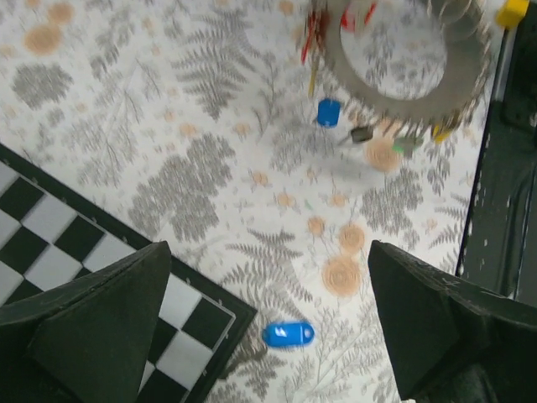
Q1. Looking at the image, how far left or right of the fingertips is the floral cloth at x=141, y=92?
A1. left by 14.6cm

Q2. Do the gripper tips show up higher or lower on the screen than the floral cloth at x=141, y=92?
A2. lower

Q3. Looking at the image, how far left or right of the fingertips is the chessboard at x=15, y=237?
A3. left by 23.4cm

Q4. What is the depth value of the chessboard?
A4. about 32.8cm

